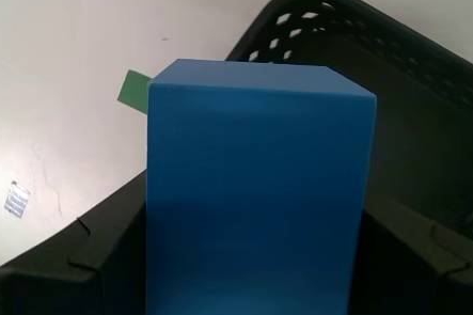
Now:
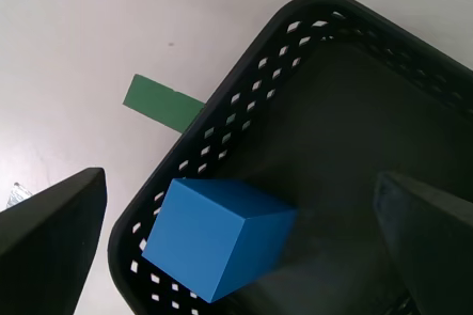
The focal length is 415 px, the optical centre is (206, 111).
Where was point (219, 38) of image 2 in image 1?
[211, 32]
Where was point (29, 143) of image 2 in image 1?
[25, 142]
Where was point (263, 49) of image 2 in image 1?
[253, 42]
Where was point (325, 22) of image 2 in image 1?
[315, 14]
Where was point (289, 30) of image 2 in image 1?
[279, 22]
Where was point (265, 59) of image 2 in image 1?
[256, 52]
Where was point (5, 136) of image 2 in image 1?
[1, 135]
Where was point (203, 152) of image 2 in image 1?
moved
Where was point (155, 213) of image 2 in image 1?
moved
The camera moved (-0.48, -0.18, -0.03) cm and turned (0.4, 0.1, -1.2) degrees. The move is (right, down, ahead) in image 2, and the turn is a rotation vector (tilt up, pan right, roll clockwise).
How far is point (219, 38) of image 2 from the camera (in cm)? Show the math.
Match in image 1: (211, 32)
Lens distortion: small
With the camera's turn undone = (211, 32) rotated by (-0.4, -0.1, 1.2) degrees = (212, 35)
Shift in x = 212 - 219 = -7 px, too small to triangulate
Depth: about 28.8 cm
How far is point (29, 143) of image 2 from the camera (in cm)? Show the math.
Match in image 1: (25, 142)
Lens distortion: small
With the camera's turn undone = (25, 142) rotated by (-0.4, -0.1, 1.2) degrees = (23, 141)
Shift in x = 23 - 29 = -6 px, too small to triangulate
Depth: about 37.0 cm
